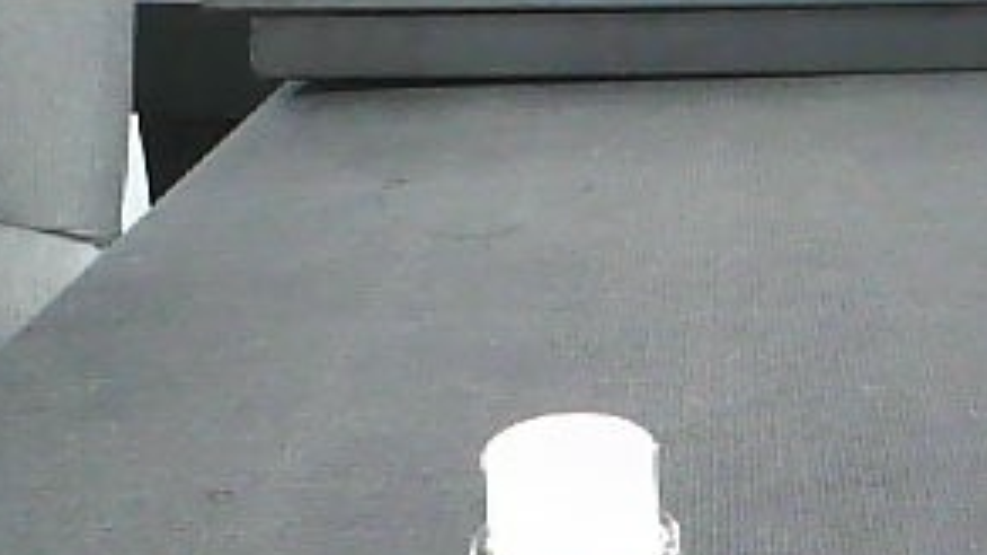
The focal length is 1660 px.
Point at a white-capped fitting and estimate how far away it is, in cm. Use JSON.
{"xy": [576, 526], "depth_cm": 29.0}
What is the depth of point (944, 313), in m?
0.611
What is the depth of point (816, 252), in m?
0.680
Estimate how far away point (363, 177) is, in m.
0.808
